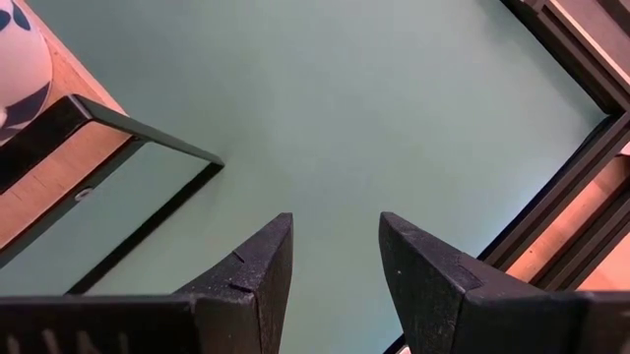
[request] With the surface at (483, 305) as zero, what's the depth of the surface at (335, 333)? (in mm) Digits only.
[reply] 218
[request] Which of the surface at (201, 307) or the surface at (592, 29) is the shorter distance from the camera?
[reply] surface at (201, 307)
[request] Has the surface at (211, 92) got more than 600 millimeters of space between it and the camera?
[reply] No
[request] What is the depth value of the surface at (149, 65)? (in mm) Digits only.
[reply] 275
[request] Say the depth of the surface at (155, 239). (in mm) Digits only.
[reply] 269
